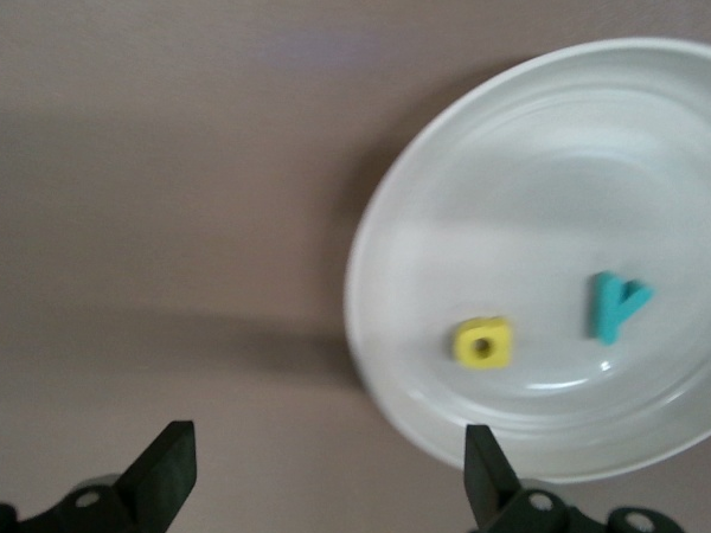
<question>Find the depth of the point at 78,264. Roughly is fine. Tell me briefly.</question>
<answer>I'd say 21 cm.</answer>
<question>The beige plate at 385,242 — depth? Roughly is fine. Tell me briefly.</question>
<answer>I'd say 19 cm.</answer>
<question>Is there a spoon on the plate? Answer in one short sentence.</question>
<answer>No, there is no spoon on the plate.</answer>
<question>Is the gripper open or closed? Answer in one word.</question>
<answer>Open</answer>
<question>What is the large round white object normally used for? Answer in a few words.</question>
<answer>Serving or holding food</answer>
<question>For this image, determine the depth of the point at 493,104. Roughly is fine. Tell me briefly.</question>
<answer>The camera is 17 cm from the point at 493,104.</answer>
